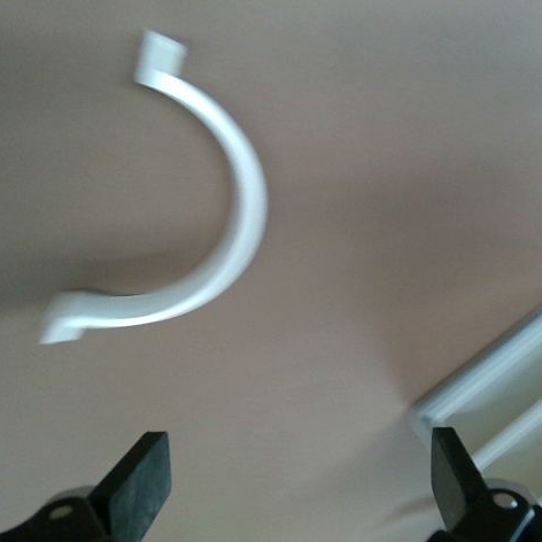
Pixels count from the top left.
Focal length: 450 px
Query: the white curved strip seen at (76, 311) less than 400 mm from the end effector fingertips
Reply YES or NO.
Result: YES
